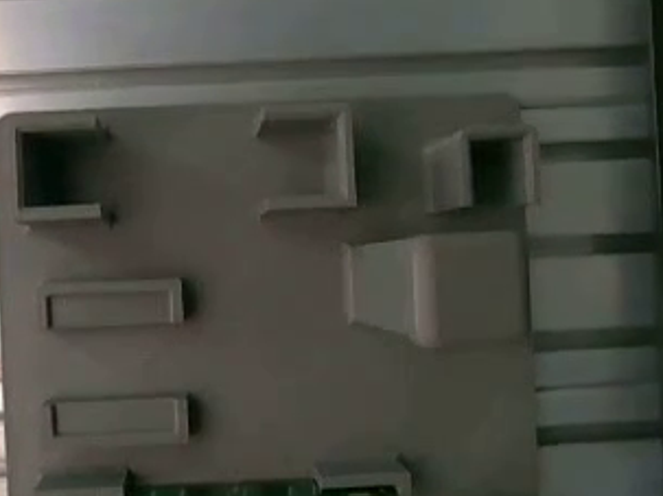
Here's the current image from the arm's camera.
The estimated depth of the spot at x=419, y=20 from the camera is 37cm.
The camera is separated from the grey holder tray at x=252, y=311 by 35cm.
The spot at x=445, y=132 sits 37cm from the camera.
The range from the camera to the spot at x=145, y=296 is 34cm.
The z-distance from the camera to the spot at x=591, y=162 is 38cm.
The depth at the spot at x=233, y=311 is 35cm.
